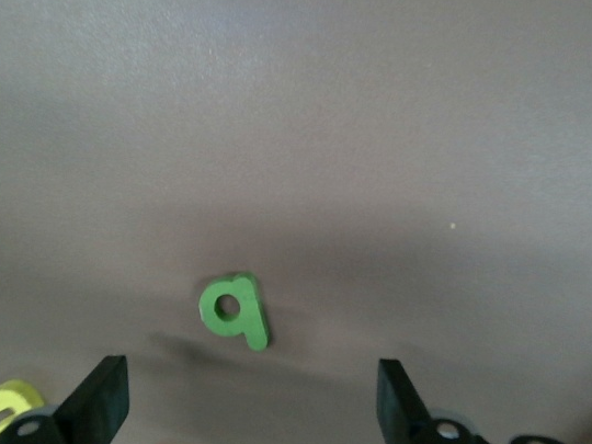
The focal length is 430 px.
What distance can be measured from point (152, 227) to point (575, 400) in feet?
0.663

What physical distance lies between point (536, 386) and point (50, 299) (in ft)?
0.706

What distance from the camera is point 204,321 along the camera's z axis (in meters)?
0.175

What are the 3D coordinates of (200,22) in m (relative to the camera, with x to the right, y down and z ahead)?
(-0.037, -0.077, 0.160)

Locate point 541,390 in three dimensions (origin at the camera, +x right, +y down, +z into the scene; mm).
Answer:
(110, 76, 193)

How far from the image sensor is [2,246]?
169 mm

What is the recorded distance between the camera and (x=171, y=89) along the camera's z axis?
0.536 feet

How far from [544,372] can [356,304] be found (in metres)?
0.092

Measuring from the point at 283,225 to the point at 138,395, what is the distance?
0.322ft

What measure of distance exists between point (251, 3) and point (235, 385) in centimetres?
15.7

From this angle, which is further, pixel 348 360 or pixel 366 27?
pixel 348 360

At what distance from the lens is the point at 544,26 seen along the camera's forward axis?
6.58 inches

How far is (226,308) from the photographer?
17.9cm

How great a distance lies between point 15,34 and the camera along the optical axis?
0.157 metres

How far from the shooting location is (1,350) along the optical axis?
17.6 centimetres

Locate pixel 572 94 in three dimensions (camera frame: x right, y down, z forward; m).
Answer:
(0.112, -0.051, 0.172)

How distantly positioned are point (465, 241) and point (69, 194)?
164 millimetres

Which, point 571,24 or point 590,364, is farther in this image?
point 590,364

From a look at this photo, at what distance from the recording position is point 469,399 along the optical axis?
0.192 meters

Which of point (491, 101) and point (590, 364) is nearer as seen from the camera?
point (491, 101)

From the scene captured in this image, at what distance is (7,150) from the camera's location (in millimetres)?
163
